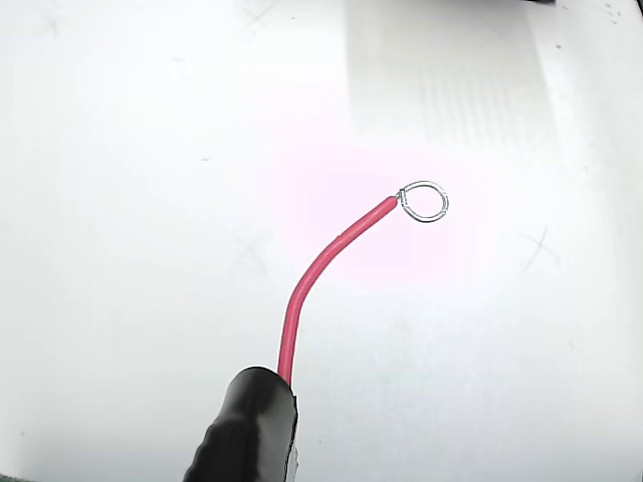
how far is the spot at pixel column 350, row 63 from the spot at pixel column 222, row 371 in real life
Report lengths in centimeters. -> 14.4 cm
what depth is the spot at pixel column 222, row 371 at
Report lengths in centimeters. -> 23.2 cm
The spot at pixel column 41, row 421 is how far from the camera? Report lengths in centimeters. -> 22.0 cm
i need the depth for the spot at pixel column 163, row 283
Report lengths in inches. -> 9.7 in
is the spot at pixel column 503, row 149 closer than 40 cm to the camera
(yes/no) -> Yes
